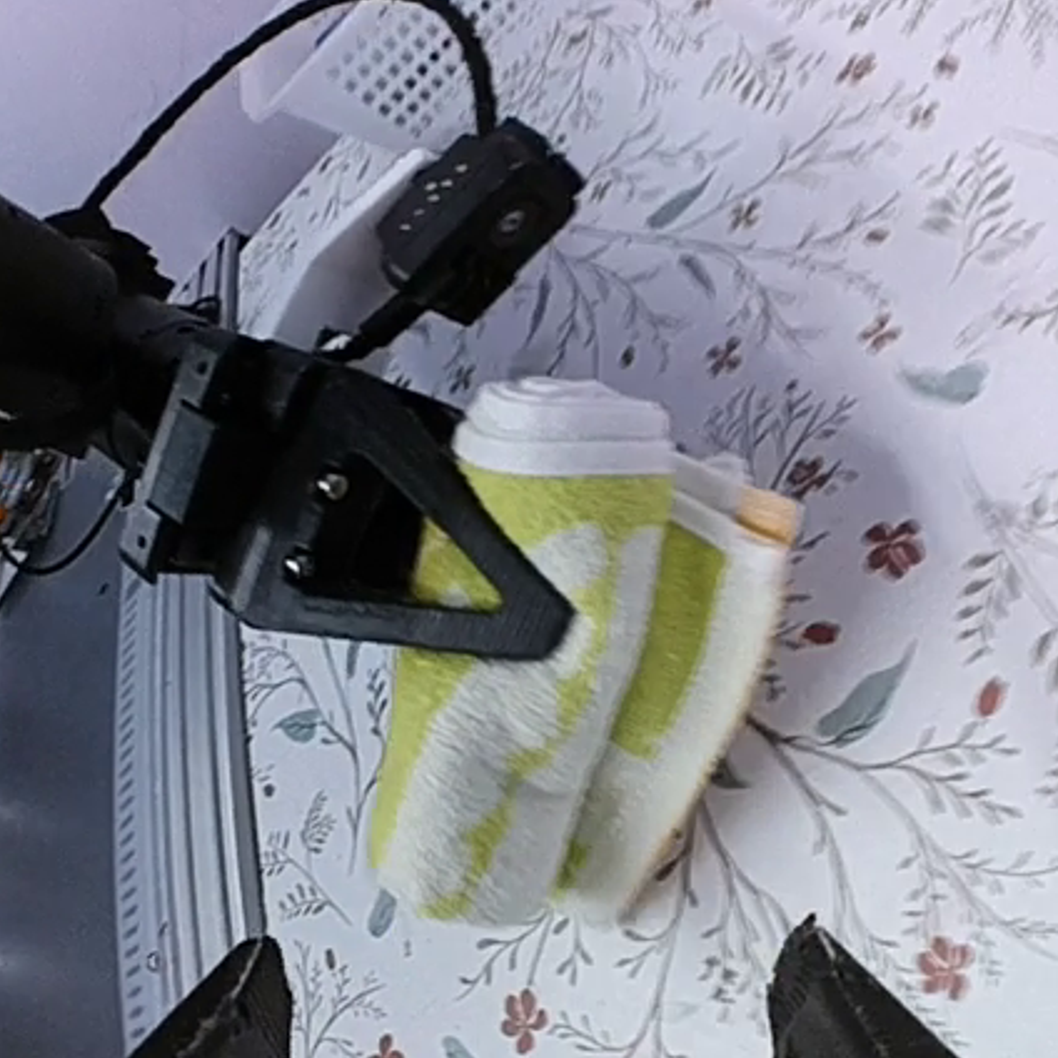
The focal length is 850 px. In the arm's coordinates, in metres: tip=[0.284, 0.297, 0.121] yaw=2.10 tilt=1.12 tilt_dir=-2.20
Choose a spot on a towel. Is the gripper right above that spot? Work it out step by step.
Towel: pixel (497, 742)
Going straight down, the gripper lands at: (854, 959)
Gap right in the image: about -0.053 m
Gap up in the image: about 0.053 m
Image right, in the arm's axes = (cos(yaw), sin(yaw)) = (cos(2.10), sin(2.10)) = (-0.505, 0.863)
Image up, in the arm's axes = (-sin(yaw), cos(yaw)) = (-0.863, -0.505)
Move = gap right * image right + gap up * image up = -0.053 * (-0.505, 0.863) + 0.053 * (-0.863, -0.505) = (-0.019, -0.073) m
Target = tip + move = (0.284, 0.297) + (-0.019, -0.073) = (0.265, 0.224) m
Distance to move = sqrt((-0.019)^2 + (-0.073)^2) = 0.075 m
Lined up (within 0.02 m)? 0.075 >= 0.02, so no
